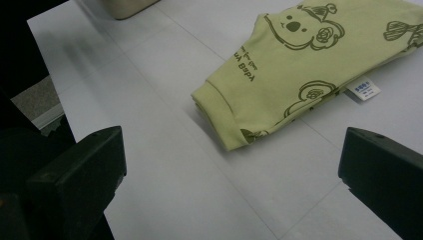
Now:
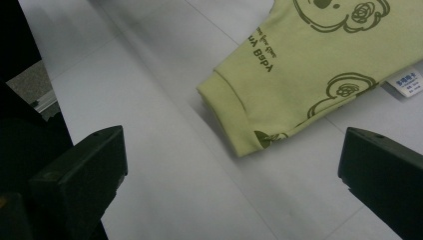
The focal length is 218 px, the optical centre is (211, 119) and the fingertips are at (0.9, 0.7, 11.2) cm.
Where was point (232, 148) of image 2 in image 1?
[222, 144]
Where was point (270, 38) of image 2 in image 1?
[252, 54]
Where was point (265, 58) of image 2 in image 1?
[248, 70]
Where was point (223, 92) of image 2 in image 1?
[214, 98]
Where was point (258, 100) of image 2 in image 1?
[243, 104]
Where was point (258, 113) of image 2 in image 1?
[244, 114]
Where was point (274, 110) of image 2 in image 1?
[256, 112]
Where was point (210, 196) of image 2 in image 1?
[202, 187]
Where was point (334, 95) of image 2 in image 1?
[305, 98]
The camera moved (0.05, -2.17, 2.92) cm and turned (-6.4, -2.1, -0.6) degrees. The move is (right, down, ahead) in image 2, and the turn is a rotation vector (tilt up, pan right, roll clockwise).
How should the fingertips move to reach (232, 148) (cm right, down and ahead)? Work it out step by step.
In image 1: (222, 144)
Lens distortion: small
With the camera's turn undone = (222, 144) rotated by (6.4, 2.1, 0.6) degrees = (230, 120)
Disparity in y = 120 - 148 = -28 px
Pixels from centre = 120 - 119 = 1 px
Depth = (focal length * move down - pixels from centre * move ahead) / disparity = (218 * (-2.17) - 1 * 2.92) / (-28) = (-473.06 - 2.92) / (-28) = -475.98 / (-28) = 17.0 cm
Right of the camera = (x - centre x) * depth / focal length = (232 - 211) * 17.0 / 218 = 1.6 cm
Down from the camera = (y - centre y) * depth / focal length = (148 - 119) * 17.0 / 218 = 2.3 cm
From the fingertips = (right, down, depth) - fingertips = (1.6, 2.3, 17.0) - (0.9, 0.7, 11.2) = (0.7, 1.6, 5.8) cm
Would closing now pinch that exact spot? no
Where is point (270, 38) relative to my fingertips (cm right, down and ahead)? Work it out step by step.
In image 1: (252, 54)
Lens distortion: small, but there's too little parallax to triangulate reliably
Depth ≈ 18.4 cm
Right of the camera = (x - centre x) * depth / focal length = (270 - 211) * 18.4 / 218 = 5.0 cm
Down from the camera = (y - centre y) * depth / focal length = (38 - 119) * 18.4 / 218 = -6.8 cm
From the fingertips = (right, down, depth) - fingertips = (5.0, -6.8, 18.4) - (0.9, 0.7, 11.2) = (4.1, -7.5, 7.2) cm
Would closing now pinch that exact spot? no
